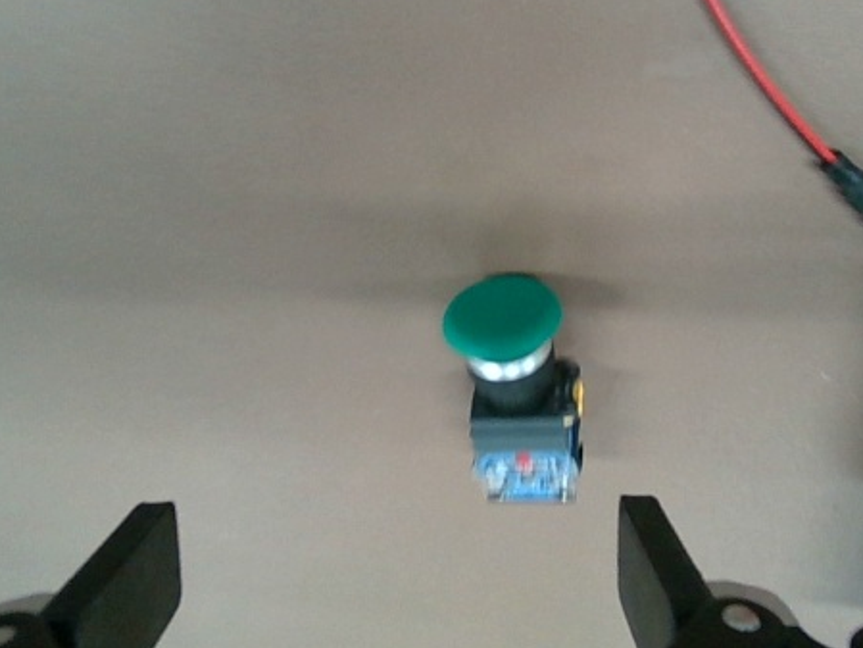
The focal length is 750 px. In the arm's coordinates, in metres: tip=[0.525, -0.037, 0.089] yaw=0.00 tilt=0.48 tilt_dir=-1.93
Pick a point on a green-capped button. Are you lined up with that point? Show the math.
Green-capped button: at (506, 316)
Where the gripper would land: (473, 262)
Error right in the picture ≈ 0.013 m
Error up in the picture ≈ -0.006 m
Picture right, in the arm's axes = (cos(yaw), sin(yaw)) = (cos(0.00), sin(0.00)) = (1.000, 0.000)
Picture up, in the arm's axes = (-sin(yaw), cos(yaw)) = (0.000, 1.000)
Move = error right · picture right + error up · picture up = 0.013 · (1.000, 0.000) + (-0.006) · (0.000, 1.000) = (0.013, -0.006) m
Target = tip + move = (0.525, -0.037) + (0.013, -0.006) = (0.538, -0.043) m
Length of the move = √(0.013² + (-0.006)²) = 0.014 m
Lined up (within 0.02 m)? 0.014 < 0.02, so yes
